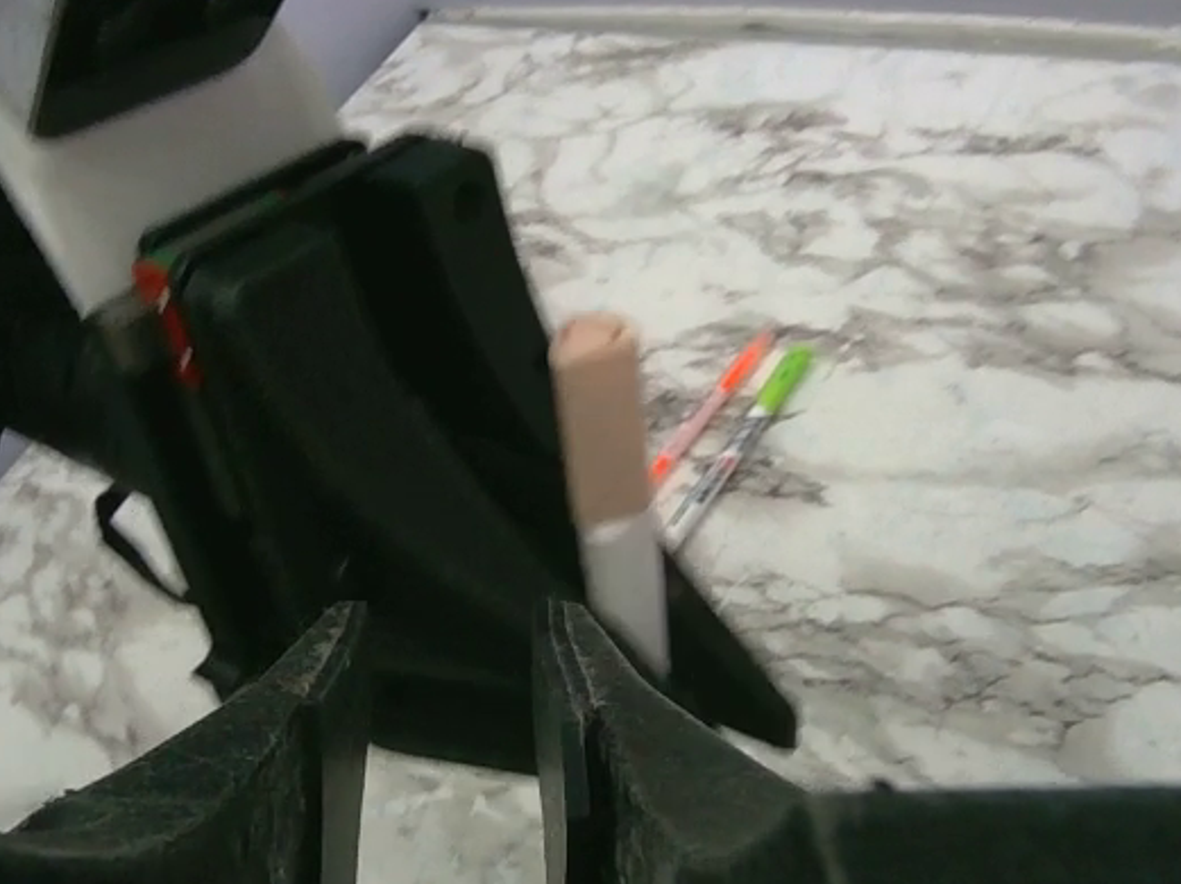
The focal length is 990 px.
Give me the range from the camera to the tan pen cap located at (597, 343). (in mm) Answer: 137 mm
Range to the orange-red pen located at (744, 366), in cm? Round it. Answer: 52 cm
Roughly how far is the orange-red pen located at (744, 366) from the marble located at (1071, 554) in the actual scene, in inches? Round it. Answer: 7 in
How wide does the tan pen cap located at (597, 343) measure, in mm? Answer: 12 mm
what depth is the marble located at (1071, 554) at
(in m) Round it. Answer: 0.40 m
